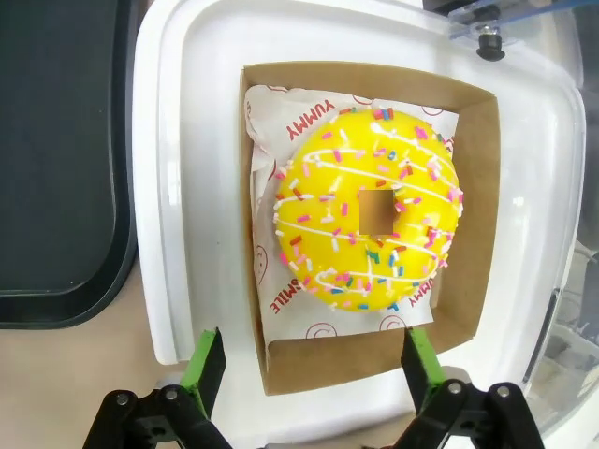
(1) Quick one: the surface at (x=554, y=85) nearer the lens than the surface at (x=211, y=127)? Answer yes or no.
Solution: No.
(2) Say which is nearer to the lens: the surface at (x=155, y=26) or the surface at (x=21, y=333). Tell me briefly.
Solution: Closer: the surface at (x=155, y=26)
(3) Estimate how far the surface at (x=364, y=144) lies from the surface at (x=134, y=85) in the physical scene. Report lengths in centimetres. Answer in a sentence.
Solution: I get 9.1 centimeters.
(4) ok so the surface at (x=239, y=312) and the surface at (x=364, y=144), which one is further away from the camera in this shot
Answer in a sentence.
Solution: I think the surface at (x=239, y=312).
(5) the depth at the surface at (x=134, y=85), in centimetres? Answer in a sentence.
Solution: The camera is 10.8 centimeters from the surface at (x=134, y=85).
(6) how far between the surface at (x=239, y=312) and the surface at (x=155, y=26)
Report lengths in centimetres. Tell me briefly.
Solution: Around 13.0 centimeters.
